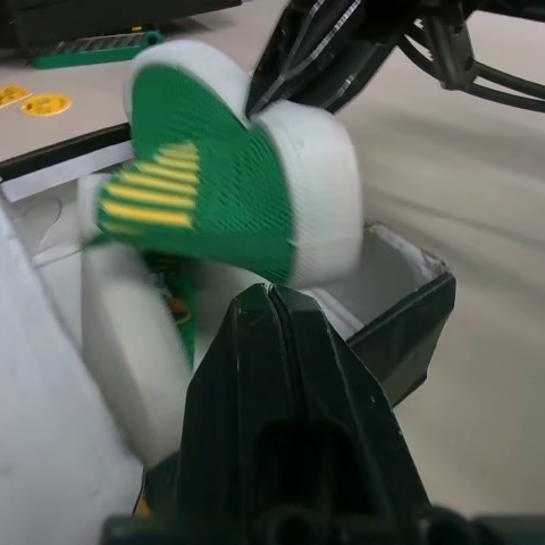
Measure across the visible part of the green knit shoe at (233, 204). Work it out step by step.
Real size: about 3.9 cm
Edge pixels: (220, 260), (254, 121)
Apparent size = sqrt((254 - 220)^2 + (260 - 121)^2) = 143 px
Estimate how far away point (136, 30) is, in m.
0.48
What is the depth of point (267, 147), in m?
0.11
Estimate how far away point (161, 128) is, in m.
0.16
